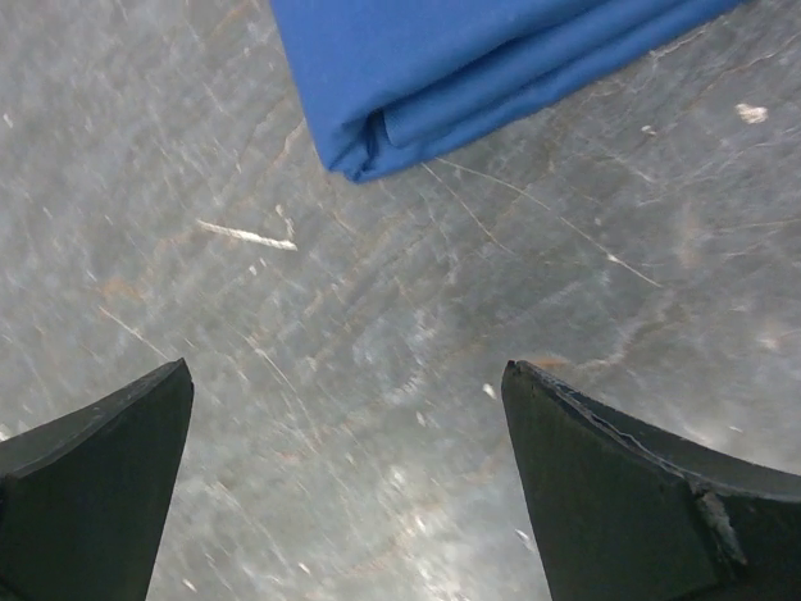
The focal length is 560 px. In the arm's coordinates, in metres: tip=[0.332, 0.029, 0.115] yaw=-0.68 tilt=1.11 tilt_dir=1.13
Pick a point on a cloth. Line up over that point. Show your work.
Cloth: pixel (419, 71)
Where the gripper would land: (450, 383)
Offset right in the picture ≈ 0.008 m (measured parallel to the ground, though from here the point appears left of the landing spot)
Offset up in the picture ≈ 0.114 m
Picture right, in the arm's axes = (cos(yaw), sin(yaw)) = (cos(-0.68), sin(-0.68)) = (0.778, -0.629)
Picture up, in the arm's axes = (-sin(yaw), cos(yaw)) = (0.629, 0.778)
Move = offset right · picture right + offset up · picture up = 0.008 · (0.778, -0.629) + 0.114 · (0.629, 0.778) = (0.078, 0.084) m
Target = tip + move = (0.332, 0.029) + (0.078, 0.084) = (0.410, 0.113) m
Distance to move = √(0.078² + 0.084²) = 0.115 m
Lined up before moving (within 0.02 m)? 0.115 ≥ 0.02, so no
